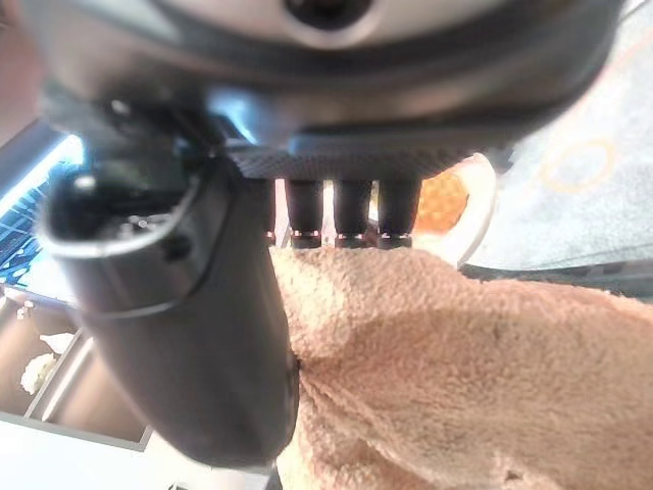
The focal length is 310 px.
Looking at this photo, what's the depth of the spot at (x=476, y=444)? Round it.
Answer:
0.10 m.
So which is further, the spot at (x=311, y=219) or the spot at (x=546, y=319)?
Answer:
The spot at (x=311, y=219).
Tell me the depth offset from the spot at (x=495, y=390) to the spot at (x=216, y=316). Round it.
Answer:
-0.03 m.
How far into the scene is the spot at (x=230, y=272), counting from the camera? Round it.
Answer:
0.06 m.
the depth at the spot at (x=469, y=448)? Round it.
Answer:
0.09 m.
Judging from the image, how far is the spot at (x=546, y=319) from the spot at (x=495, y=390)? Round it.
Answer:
0.03 m.
